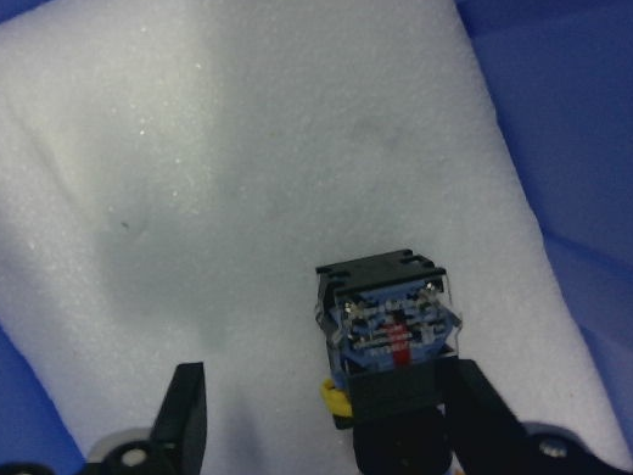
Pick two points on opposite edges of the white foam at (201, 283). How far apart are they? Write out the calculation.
Physical span ≈ 16.8 cm
Edge pixels: (25, 355), (509, 158)
Apparent span = √((509 − 25)² + (355 − 158)²) = 523 px
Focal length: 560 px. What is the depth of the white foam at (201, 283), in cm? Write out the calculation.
Distance = focal length × physical span / apparent span = 560 × 16.8 / 523 = 18.0 cm
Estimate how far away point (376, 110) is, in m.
0.18
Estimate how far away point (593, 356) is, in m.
0.20
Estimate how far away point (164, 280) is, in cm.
18.0
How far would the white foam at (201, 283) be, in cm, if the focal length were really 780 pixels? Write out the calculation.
Distance = focal length × physical span / apparent span = 780 × 16.8 / 523 = 25.1 cm
